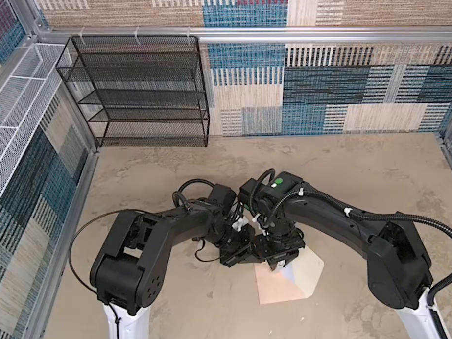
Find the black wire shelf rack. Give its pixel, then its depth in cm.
(130, 90), 111.4 cm
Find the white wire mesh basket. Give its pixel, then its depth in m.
(25, 91), 0.874 m
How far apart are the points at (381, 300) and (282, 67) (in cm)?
70.9
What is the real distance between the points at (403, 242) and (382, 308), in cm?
34.8
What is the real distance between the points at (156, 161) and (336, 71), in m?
0.613
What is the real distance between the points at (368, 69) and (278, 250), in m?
0.613
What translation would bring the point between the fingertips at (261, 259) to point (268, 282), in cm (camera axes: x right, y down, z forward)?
1.8, 4.9, -3.2
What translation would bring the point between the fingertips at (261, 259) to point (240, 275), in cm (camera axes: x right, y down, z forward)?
-5.3, 3.5, -1.3
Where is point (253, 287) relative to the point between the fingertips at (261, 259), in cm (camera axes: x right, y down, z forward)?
-1.8, 6.0, -3.4
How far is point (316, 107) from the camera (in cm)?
118.5
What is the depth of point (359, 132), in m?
1.267
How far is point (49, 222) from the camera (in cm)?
101.3
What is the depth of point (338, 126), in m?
1.247
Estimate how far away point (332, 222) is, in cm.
60.5
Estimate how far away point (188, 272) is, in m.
0.943
